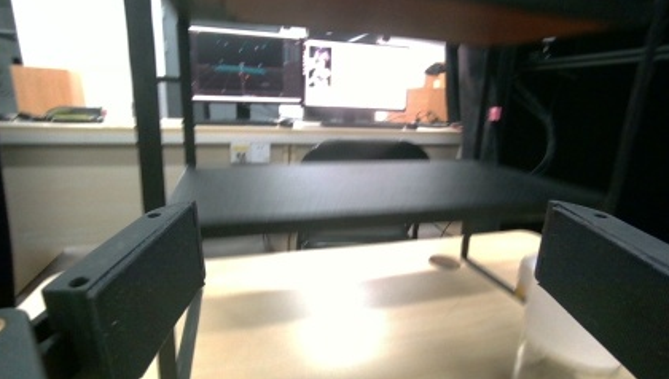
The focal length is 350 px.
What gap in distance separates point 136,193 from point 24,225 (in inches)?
15.74

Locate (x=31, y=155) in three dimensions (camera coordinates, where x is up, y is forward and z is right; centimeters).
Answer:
(12.4, 124.4, -109.8)

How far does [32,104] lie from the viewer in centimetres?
294.8

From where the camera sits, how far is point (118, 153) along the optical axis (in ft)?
4.395

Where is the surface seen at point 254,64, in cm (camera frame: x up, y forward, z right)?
(62.4, 172.7, -40.1)

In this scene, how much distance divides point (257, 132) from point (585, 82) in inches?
49.41

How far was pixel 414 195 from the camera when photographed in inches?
12.16

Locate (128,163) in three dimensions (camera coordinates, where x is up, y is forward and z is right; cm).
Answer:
(10.4, 135.8, -81.2)

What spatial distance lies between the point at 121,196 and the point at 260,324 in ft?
4.154

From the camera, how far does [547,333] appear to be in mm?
249

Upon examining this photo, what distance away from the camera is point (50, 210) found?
131.0 cm

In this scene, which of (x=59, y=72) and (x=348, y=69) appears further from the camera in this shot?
(x=59, y=72)

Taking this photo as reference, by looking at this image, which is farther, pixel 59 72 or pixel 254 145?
pixel 59 72

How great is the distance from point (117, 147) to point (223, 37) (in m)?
0.724

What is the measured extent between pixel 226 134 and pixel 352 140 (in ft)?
2.082

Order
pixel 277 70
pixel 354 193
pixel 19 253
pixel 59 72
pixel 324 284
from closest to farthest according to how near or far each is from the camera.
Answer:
pixel 354 193, pixel 324 284, pixel 19 253, pixel 277 70, pixel 59 72

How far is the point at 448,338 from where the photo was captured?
14.33 inches

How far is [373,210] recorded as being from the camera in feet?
0.852

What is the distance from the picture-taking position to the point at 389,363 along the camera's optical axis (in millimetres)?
327

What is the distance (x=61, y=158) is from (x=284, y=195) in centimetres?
138.0

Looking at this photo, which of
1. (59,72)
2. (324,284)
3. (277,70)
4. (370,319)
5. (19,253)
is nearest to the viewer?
(370,319)

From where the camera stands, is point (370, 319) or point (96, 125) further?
point (96, 125)

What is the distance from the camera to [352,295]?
439mm
